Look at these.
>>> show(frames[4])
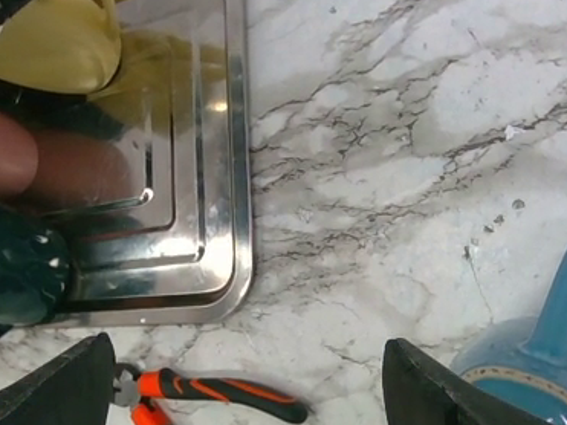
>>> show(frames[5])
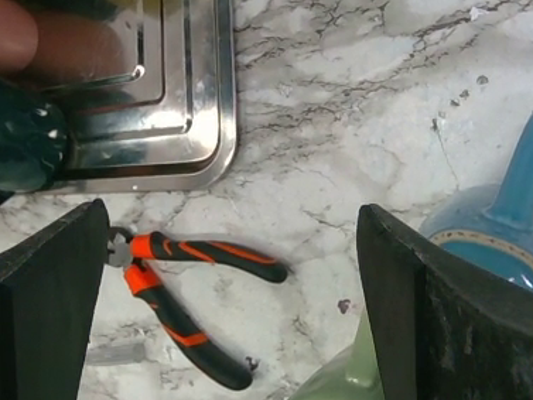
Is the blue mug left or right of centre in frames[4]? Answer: Right
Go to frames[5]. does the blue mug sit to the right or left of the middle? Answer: Right
